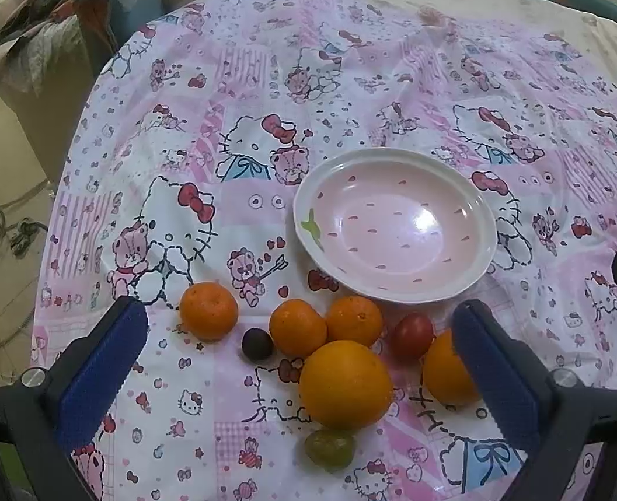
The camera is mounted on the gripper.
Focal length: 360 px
Of the green tomato near <330, 449> and the empty pink plate near <396, 226>, the lower depth value goes to the green tomato.
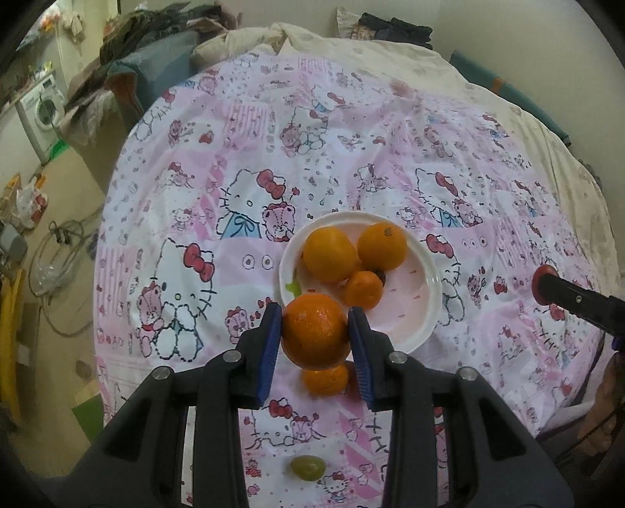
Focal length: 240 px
Of the cream blanket near <371, 51> and the surface at <333, 418>, the lower depth value goes to the surface at <333, 418>.
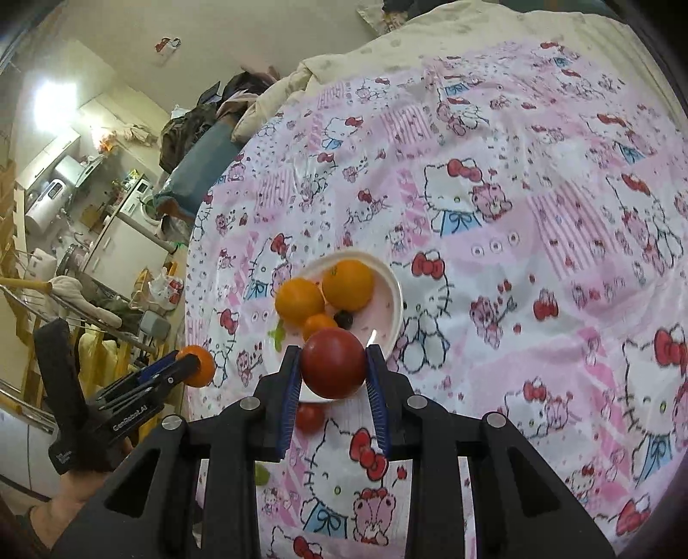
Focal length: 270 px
Of the surface at <539, 203> and the surface at <136, 262>, the lower depth value goes to the surface at <539, 203>.
